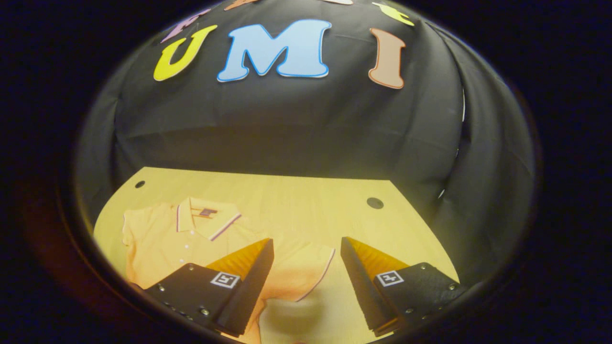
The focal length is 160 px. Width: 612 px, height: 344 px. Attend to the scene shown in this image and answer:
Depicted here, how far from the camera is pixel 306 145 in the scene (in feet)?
1.475

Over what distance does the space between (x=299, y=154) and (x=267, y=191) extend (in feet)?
0.526

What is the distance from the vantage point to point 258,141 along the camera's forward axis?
17.02 inches

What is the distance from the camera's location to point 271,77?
340 mm

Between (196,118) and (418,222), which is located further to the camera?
(196,118)

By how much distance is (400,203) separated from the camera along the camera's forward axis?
398 mm

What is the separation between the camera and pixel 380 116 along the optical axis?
40.9 cm

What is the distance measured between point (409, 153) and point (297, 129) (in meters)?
0.406

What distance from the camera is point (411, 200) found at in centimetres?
51.3

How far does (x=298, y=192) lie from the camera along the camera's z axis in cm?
41.5

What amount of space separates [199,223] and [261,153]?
0.954 ft

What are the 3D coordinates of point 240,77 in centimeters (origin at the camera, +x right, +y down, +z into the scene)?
(-19.2, -33.1, 32.9)

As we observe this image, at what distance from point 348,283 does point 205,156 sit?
56.0 cm

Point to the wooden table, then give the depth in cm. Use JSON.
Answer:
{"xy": [306, 196], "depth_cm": 40.5}

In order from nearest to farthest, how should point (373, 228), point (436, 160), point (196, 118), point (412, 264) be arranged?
point (412, 264) → point (373, 228) → point (196, 118) → point (436, 160)

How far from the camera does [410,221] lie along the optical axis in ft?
1.067

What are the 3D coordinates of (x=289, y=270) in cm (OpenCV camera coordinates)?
(-2.8, 18.3, 21.6)

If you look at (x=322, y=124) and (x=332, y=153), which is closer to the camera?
(x=322, y=124)
